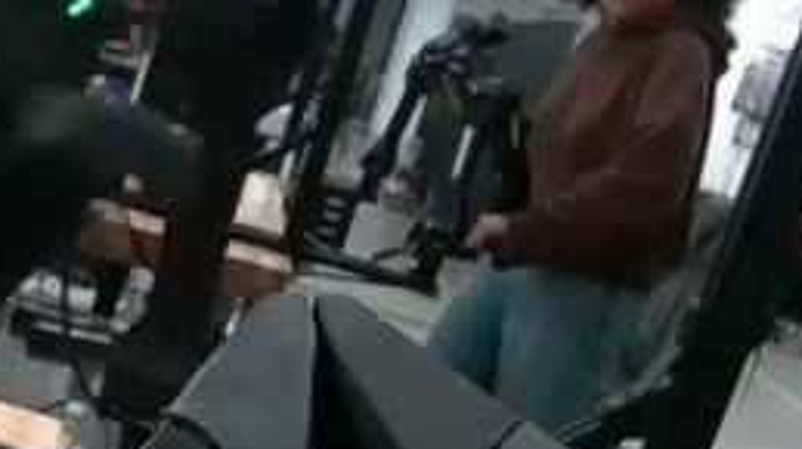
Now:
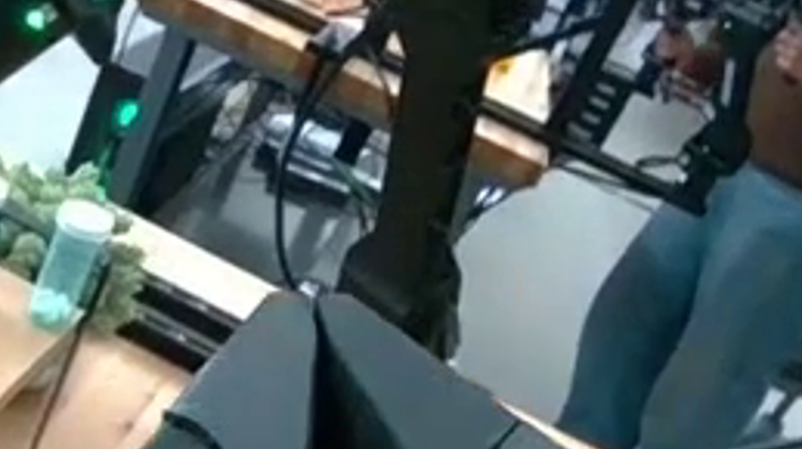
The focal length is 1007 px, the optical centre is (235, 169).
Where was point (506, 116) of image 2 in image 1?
[247, 234]
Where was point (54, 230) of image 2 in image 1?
out of view
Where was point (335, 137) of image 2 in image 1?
[91, 294]
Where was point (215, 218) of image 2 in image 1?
out of view
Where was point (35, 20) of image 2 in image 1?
moved
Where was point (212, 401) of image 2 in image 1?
on the gripper
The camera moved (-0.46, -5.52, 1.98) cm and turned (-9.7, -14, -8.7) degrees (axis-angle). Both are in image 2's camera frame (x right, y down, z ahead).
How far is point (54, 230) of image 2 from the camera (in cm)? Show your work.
Match in image 1: out of view, so can't triangulate
Depth ≈ 49.7 cm
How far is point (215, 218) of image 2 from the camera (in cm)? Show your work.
Match in image 1: out of view, so can't triangulate
Depth ≈ 265.9 cm
